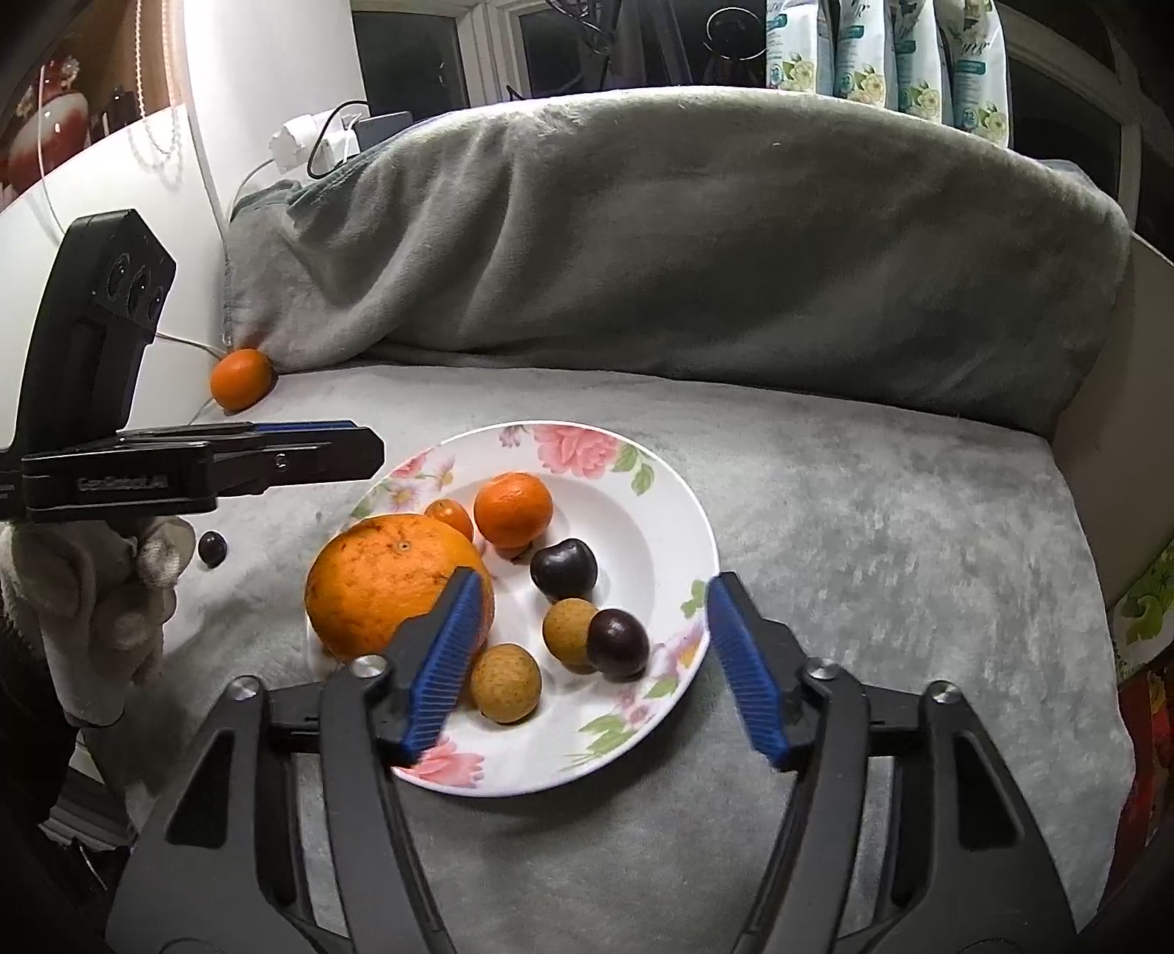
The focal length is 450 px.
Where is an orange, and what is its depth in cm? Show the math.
Position in the image: (511, 508)
Edge pixels: (482, 532), (543, 486)
Size in pixels = sqrt((543 - 482)^2 + (532 - 486)^2) = 76 px
Real size ≈ 3.5 cm
Distance from the camera = focal length * real size / size in pixels = 450 * 3.5 / 76 = 20.7 cm
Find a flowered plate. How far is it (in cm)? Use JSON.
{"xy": [617, 498], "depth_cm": 20.9}
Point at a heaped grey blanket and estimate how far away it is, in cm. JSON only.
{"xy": [739, 236], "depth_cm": 22.8}
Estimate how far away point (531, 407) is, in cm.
30.0
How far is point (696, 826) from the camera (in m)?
0.113
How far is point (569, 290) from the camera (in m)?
0.283
